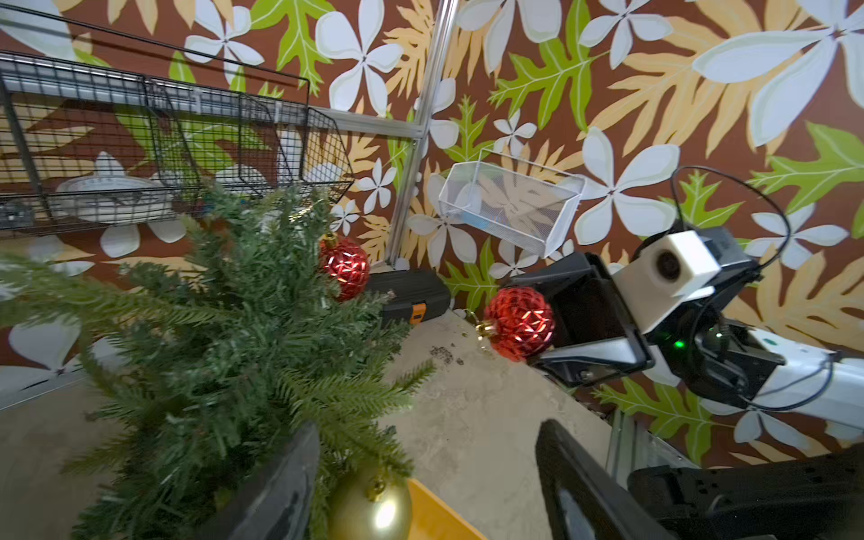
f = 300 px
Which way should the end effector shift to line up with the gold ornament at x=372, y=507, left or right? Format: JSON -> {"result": "left"}
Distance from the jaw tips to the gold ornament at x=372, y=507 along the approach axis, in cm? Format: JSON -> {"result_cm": 4.0}
